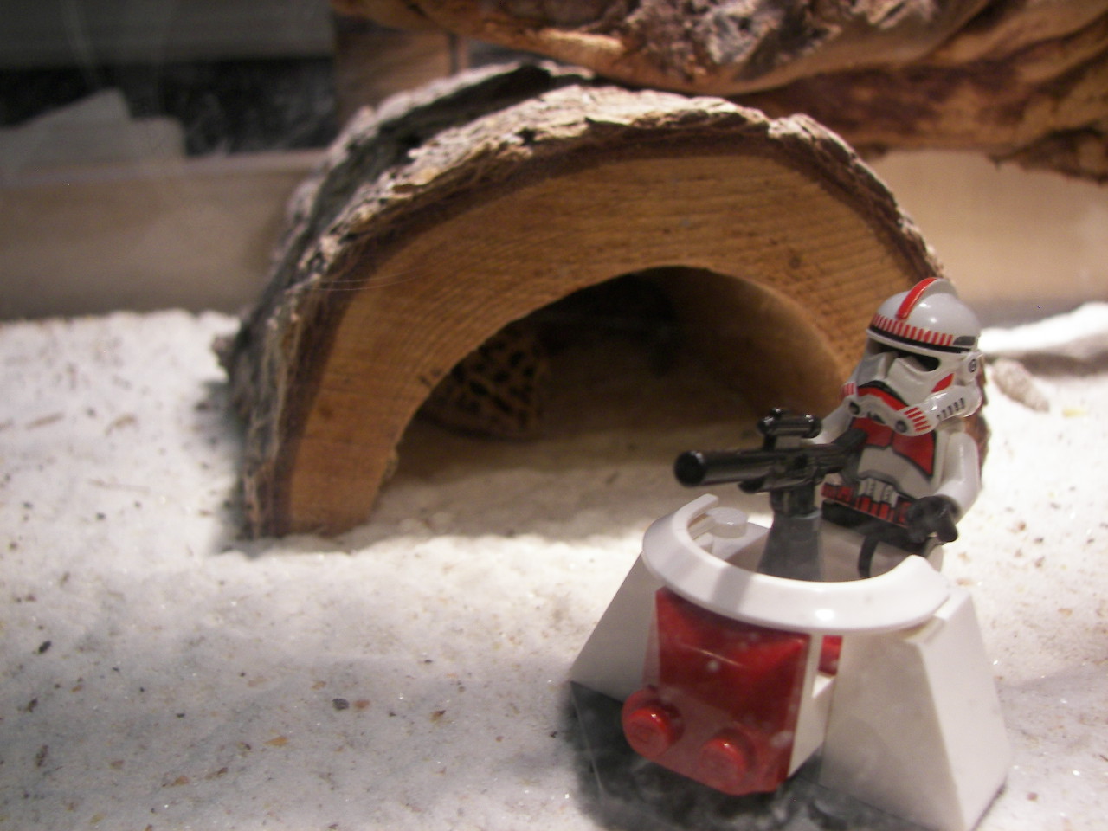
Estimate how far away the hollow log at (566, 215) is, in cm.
22.1
